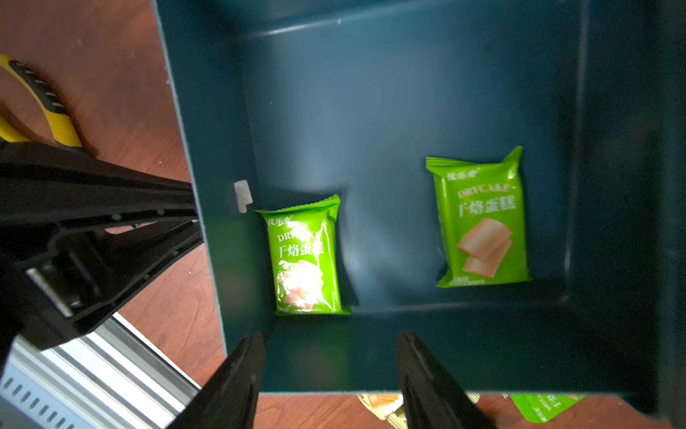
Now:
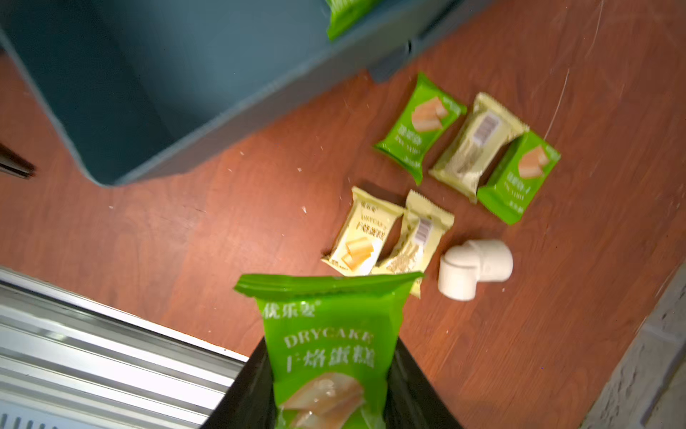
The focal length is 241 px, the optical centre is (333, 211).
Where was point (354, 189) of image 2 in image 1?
hidden
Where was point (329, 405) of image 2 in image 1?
moved
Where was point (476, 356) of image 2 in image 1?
out of view
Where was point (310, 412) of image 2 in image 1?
moved
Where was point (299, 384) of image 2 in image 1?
moved
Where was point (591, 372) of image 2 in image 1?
out of view
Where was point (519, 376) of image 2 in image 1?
out of view
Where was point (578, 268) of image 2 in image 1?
out of view
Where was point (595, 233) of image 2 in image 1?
out of view
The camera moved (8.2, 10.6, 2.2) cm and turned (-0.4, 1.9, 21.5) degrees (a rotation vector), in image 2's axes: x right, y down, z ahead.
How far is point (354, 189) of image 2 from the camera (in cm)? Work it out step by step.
Match in image 1: hidden, so can't triangulate
Depth by eye ≈ 21.9 cm
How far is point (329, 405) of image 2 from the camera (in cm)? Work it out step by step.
Match in image 1: it moved, so can't triangulate
Depth by eye ≈ 7.2 cm
